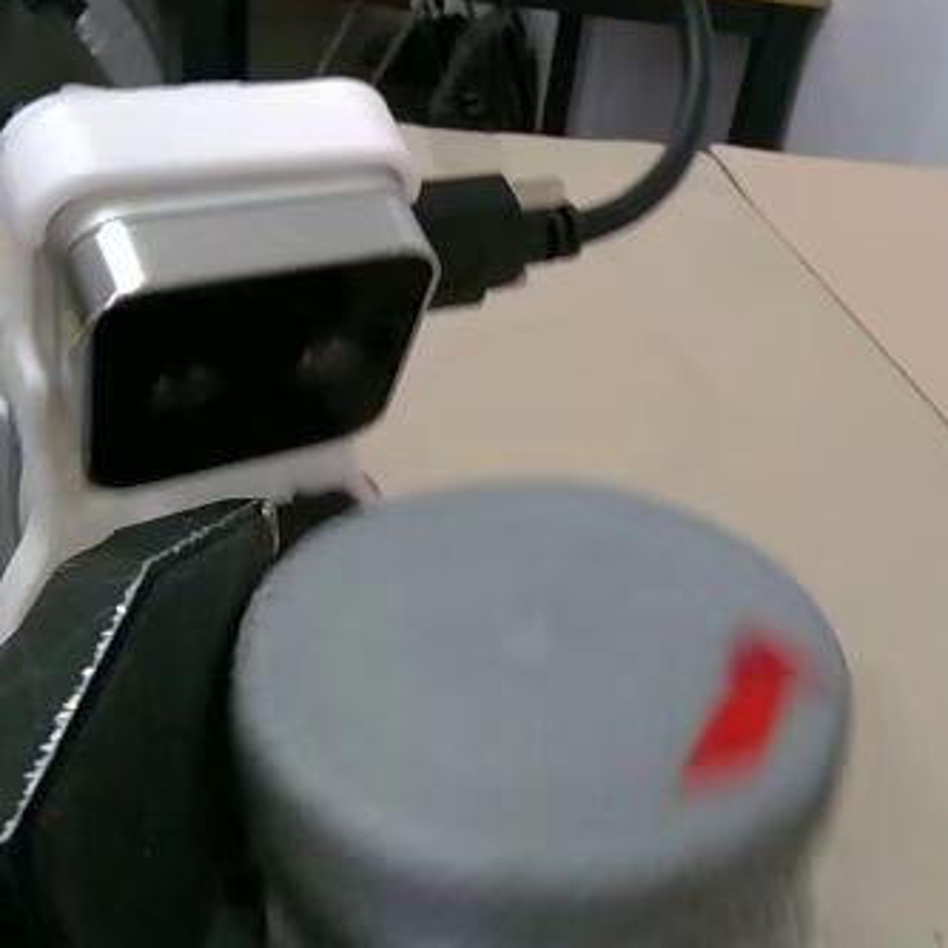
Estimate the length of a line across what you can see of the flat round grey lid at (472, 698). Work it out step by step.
Physical span ≈ 4.9 cm
Opposite edges: (234, 698), (844, 698)
Span in pixels = 844 - 234 = 610 px
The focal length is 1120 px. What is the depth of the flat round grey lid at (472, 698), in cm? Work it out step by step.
Distance = focal length × physical span / span in pixels = 1120 × 4.9 / 610 = 9.0 cm
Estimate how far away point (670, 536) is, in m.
0.099
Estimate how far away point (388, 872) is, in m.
0.069
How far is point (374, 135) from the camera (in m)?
0.133
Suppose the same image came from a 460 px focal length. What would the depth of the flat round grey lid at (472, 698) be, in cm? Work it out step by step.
Distance = focal length × physical span / span in pixels = 460 × 4.9 / 610 = 3.7 cm
